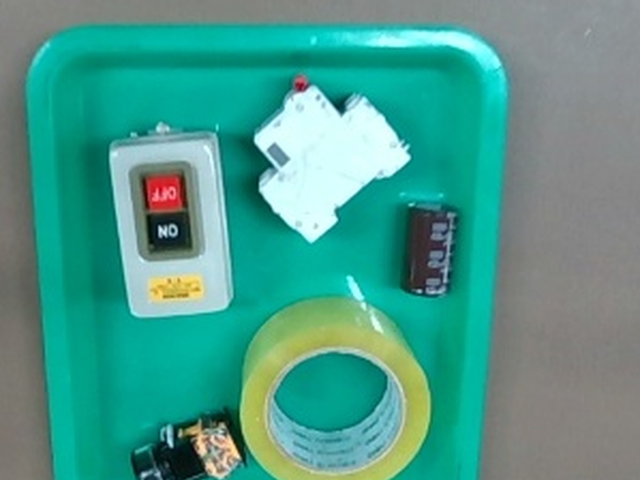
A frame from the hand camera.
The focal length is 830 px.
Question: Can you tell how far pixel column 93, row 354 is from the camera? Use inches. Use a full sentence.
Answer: From where the picture was taken, pixel column 93, row 354 is about 19.7 inches away.

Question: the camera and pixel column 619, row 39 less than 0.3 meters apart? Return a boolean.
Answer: False

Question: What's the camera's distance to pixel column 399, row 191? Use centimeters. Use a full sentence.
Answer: Pixel column 399, row 191 lies at roughly 49.7 centimeters from the camera.

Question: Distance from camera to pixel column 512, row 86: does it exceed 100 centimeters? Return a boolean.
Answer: False

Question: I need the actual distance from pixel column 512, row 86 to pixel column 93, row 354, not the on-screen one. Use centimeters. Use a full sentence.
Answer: Going straight from pixel column 512, row 86 to pixel column 93, row 354 covers 29.6 centimeters.

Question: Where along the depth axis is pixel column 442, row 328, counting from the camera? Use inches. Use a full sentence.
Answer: From where the picture was taken, pixel column 442, row 328 is about 20.4 inches away.

